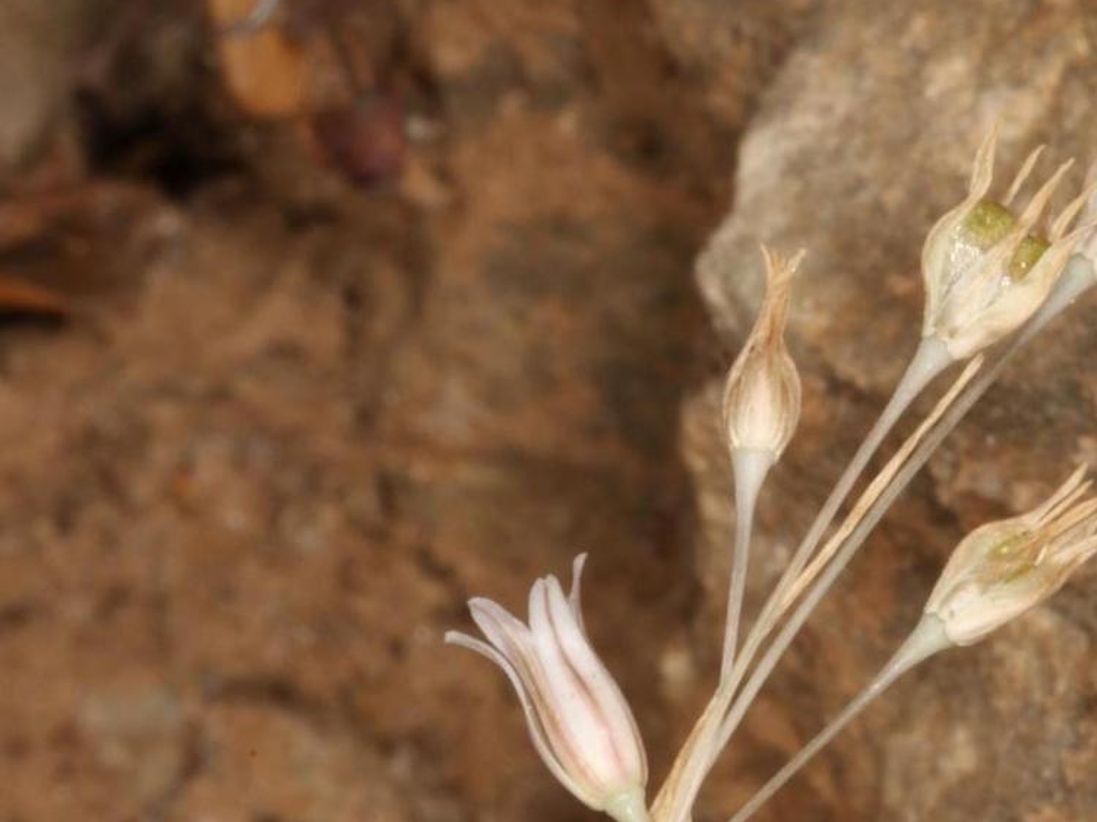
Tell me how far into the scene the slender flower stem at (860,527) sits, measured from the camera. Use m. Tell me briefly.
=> I'd say 0.143 metres.
